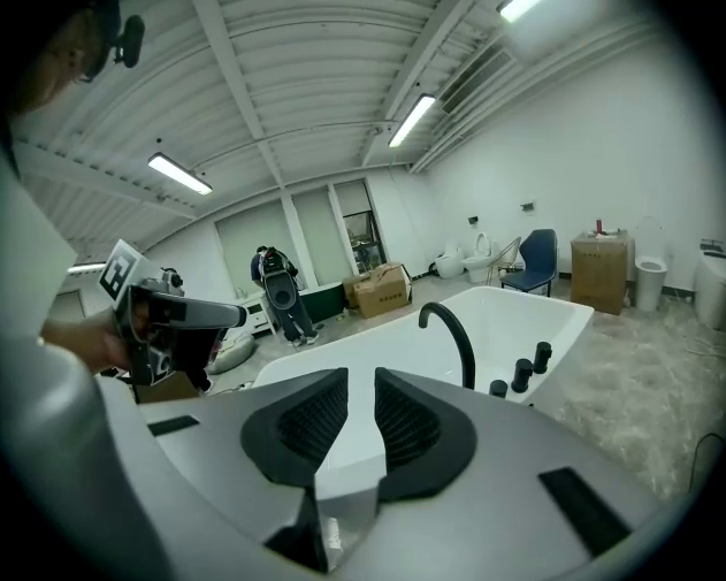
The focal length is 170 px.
Query: From where the camera stands, is pixel (224, 176) or pixel (482, 358) closer? Tell me briefly.
Result: Closer: pixel (482, 358)
Query: Do you think pixel (479, 318) or pixel (267, 320) is closer to the camera? Answer in a sentence.
Result: Pixel (479, 318) is nearer the lens.
Query: How far is pixel (479, 318) located from pixel (335, 147) in m? Tell me briefly.
Result: Best guess: 3.34 m.
Query: does the camera sit more than 1 m from pixel (335, 147)
Reply YES or NO.
Result: YES
